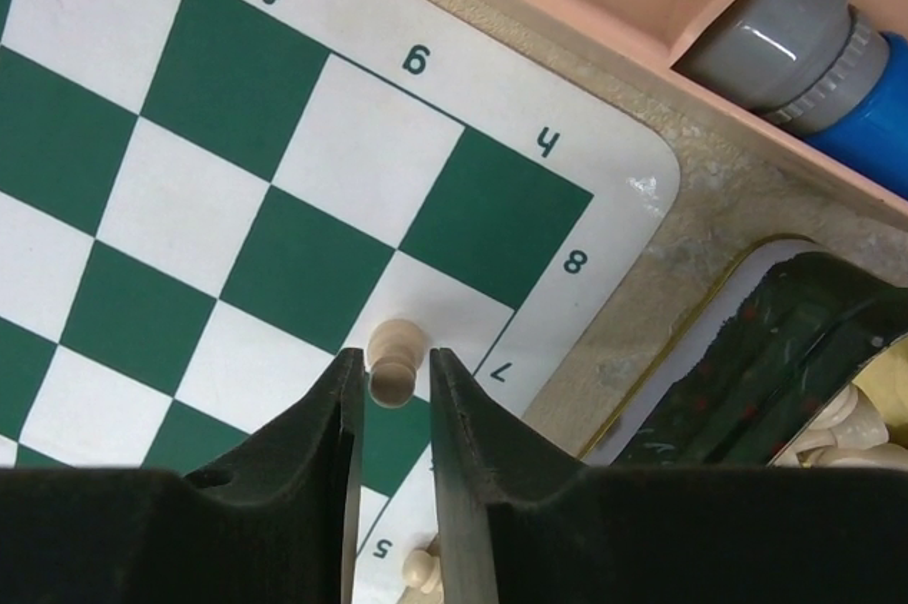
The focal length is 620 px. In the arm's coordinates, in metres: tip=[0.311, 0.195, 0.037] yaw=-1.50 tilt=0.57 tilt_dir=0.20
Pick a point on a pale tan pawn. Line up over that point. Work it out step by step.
Pale tan pawn: pixel (397, 347)
Spot straight below the gripper: (400, 336)
Gap right in the picture ≈ 0.000 m
Gap up in the picture ≈ -0.004 m
Picture right, in the arm's axes = (cos(yaw), sin(yaw)) = (cos(-1.50), sin(-1.50)) = (0.071, -0.997)
Picture up, in the arm's axes = (-sin(yaw), cos(yaw)) = (0.997, 0.071)
Move = gap right × picture right + gap up × picture up = 0.000 × (0.071, -0.997) + (-0.004) × (0.997, 0.071) = (-0.004, 0.000) m
Goal = tip + move = (0.311, 0.195) + (-0.004, 0.000) = (0.307, 0.195) m
Distance to move = √((-0.004)² + 0.000²) = 0.004 m
Already lined up (within 0.02 m)? 0.004 < 0.02, so yes
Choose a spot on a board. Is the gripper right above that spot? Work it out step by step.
Board: pixel (165, 158)
Spot straight below the gripper: (400, 336)
Gap right in the picture ≈ -0.061 m
Gap up in the picture ≈ 0.045 m
Picture right, in the arm's axes = (cos(yaw), sin(yaw)) = (cos(-1.50), sin(-1.50)) = (0.071, -0.997)
Picture up, in the arm's axes = (-sin(yaw), cos(yaw)) = (0.997, 0.071)
Move = gap right × picture right + gap up × picture up = -0.061 × (0.071, -0.997) + 0.045 × (0.997, 0.071) = (0.041, 0.064) m
Goal = tip + move = (0.311, 0.195) + (0.041, 0.064) = (0.352, 0.259) m
Distance to move = √(0.041² + 0.064²) = 0.076 m
Lined up (within 0.02 m)? 0.076 ≥ 0.02, so no
